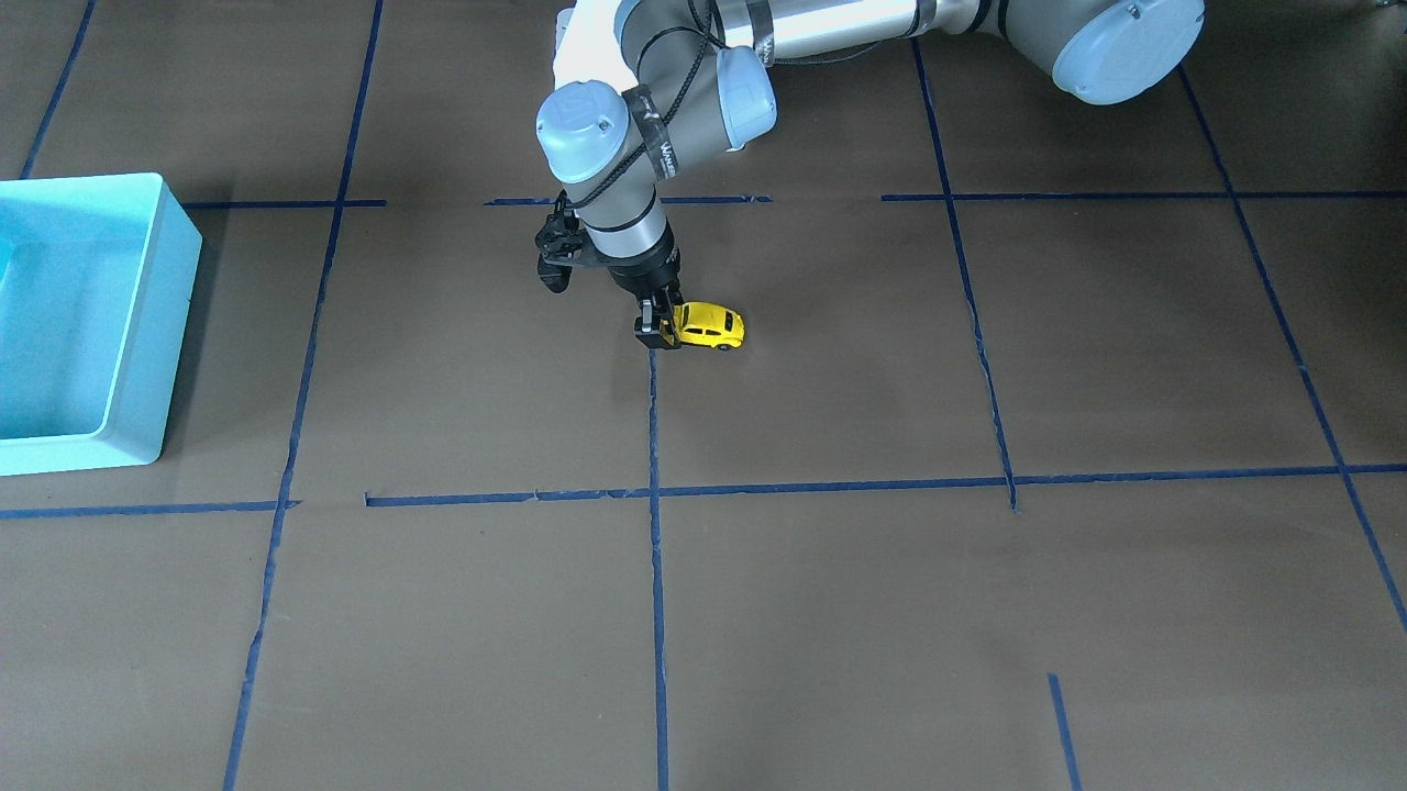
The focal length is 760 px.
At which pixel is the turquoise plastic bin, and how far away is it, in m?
(99, 274), 0.910 m
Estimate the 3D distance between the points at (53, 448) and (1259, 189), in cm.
148.8
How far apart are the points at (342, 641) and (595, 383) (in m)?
0.371
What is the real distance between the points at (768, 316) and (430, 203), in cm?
46.0
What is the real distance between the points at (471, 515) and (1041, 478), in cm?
63.4
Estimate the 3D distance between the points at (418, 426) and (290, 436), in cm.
14.0
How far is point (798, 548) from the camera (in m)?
0.815
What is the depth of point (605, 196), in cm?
64.5
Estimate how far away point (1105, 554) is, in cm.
82.5
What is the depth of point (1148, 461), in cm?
87.9
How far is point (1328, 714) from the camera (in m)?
0.772
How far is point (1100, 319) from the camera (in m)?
0.954
